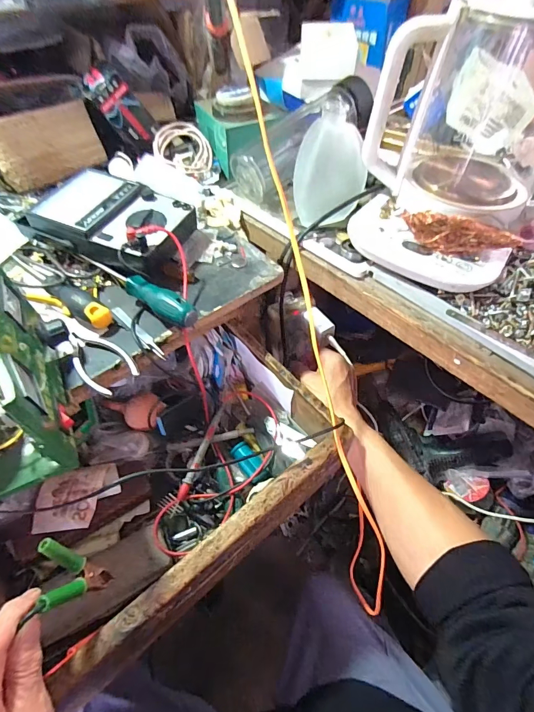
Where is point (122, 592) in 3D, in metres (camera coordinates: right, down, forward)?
(-0.144, 0.235, 0.372)

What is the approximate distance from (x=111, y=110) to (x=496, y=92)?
1.639ft

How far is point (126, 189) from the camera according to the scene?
1.492ft

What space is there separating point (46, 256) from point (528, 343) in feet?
1.77

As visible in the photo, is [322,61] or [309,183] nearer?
[309,183]

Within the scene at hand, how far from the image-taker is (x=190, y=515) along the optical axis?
0.45m

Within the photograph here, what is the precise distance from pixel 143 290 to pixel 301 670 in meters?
0.54

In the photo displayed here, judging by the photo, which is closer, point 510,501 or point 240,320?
point 240,320

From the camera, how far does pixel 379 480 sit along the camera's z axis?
1.367 feet

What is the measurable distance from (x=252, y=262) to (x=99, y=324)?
193mm

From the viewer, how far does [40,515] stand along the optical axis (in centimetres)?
40.9

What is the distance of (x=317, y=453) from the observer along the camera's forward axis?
0.40 meters

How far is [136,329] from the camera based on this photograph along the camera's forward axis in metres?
0.39

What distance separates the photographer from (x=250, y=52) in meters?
0.59

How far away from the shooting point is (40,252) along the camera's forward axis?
0.46 m

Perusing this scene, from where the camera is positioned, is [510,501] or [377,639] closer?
[377,639]

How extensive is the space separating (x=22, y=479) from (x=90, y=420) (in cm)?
19.1

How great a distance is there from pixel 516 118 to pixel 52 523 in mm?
726

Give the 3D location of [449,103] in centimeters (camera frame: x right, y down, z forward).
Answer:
(24.9, -34.5, 51.0)

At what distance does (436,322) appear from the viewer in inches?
15.26

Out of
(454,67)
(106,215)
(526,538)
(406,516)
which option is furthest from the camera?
(526,538)

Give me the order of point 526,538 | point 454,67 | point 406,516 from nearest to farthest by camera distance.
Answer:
point 406,516, point 454,67, point 526,538

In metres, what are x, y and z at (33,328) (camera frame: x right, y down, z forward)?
(-0.211, -0.025, 0.339)
